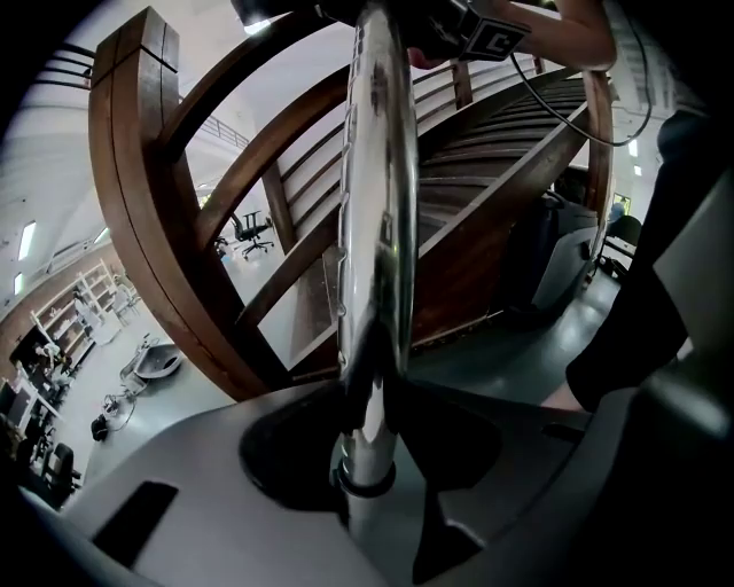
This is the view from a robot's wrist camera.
<question>Next: the spot at pixel column 450, row 196 or the spot at pixel column 475, row 194, which is closer to the camera?</question>
<answer>The spot at pixel column 475, row 194 is closer.</answer>
<question>Which object lies further away from the lens, the spot at pixel column 233, row 255 or the spot at pixel column 466, row 372?</question>
<answer>The farther one is the spot at pixel column 233, row 255.</answer>
<question>What's the camera's distance to the spot at pixel column 461, row 315? Use inches.</question>
<answer>I'd estimate 29.5 in.</answer>
<question>Kindly provide the distance between the spot at pixel column 475, row 194 and the spot at pixel column 461, row 315. Use inches.</question>
<answer>They're about 21.6 in apart.</answer>
<question>between the spot at pixel column 328, row 187 and the spot at pixel column 431, row 278 which is further from camera</question>
<answer>The spot at pixel column 328, row 187 sits farther back.</answer>
